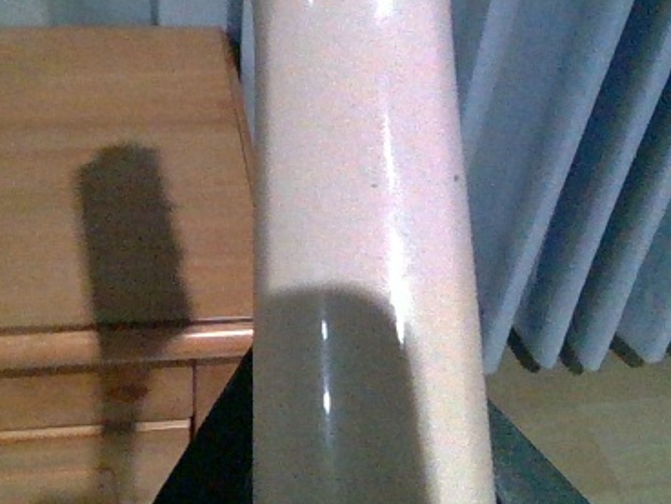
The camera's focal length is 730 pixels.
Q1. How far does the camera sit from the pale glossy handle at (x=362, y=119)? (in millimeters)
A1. 75 mm.

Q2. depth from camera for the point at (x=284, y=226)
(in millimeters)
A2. 75 mm.

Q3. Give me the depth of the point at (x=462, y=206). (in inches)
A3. 3.1 in.

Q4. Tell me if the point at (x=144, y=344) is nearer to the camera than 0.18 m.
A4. No.

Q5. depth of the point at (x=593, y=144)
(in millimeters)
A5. 910 mm.

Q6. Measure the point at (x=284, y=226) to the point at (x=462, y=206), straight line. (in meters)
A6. 0.019 m.

